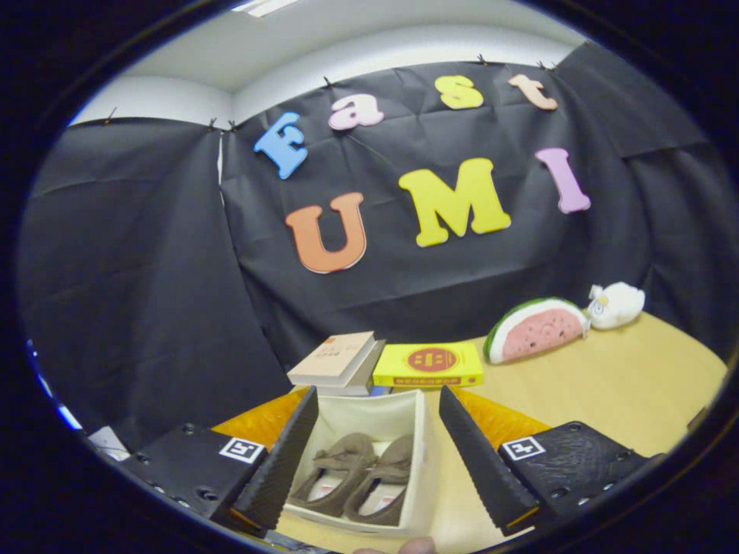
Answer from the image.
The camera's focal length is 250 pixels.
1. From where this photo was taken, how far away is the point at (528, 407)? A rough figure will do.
Maybe 35 centimeters.
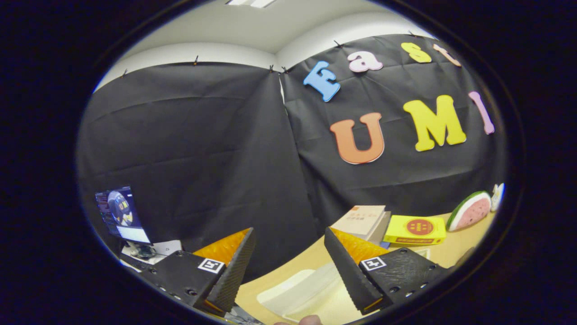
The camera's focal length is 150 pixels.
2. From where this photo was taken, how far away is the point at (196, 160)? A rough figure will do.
Maybe 63 centimeters.
